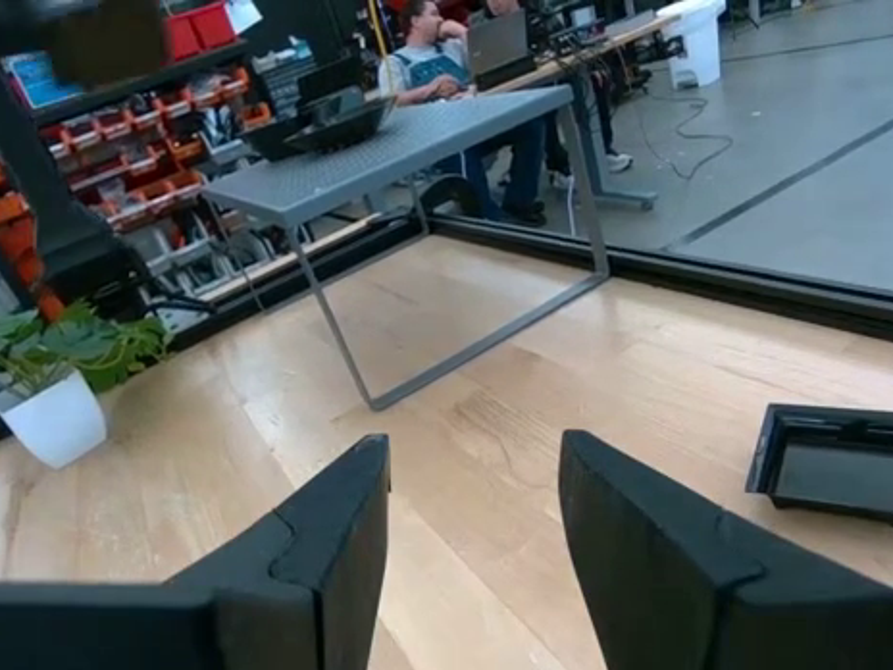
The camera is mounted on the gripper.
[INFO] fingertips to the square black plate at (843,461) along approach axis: 13.8 centimetres
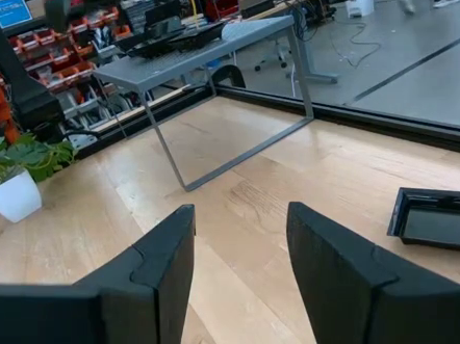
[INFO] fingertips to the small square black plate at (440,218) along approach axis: 13.8 centimetres
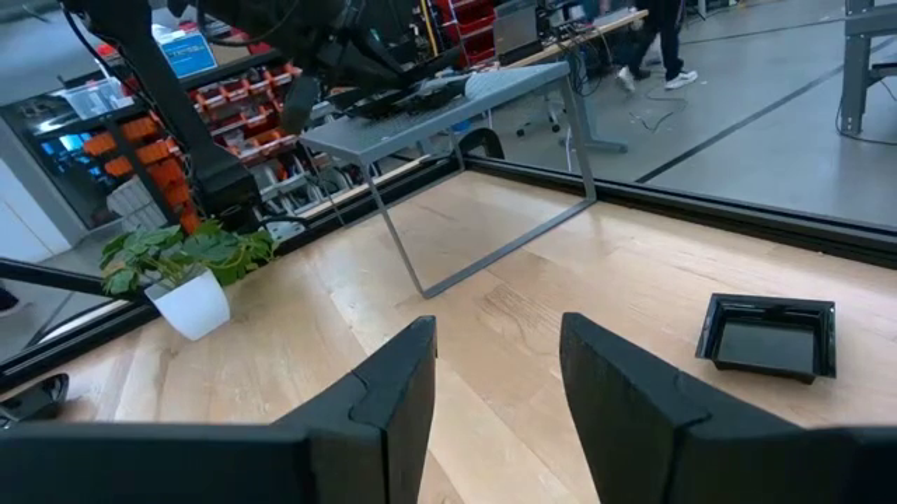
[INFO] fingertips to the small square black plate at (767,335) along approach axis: 13.8 centimetres
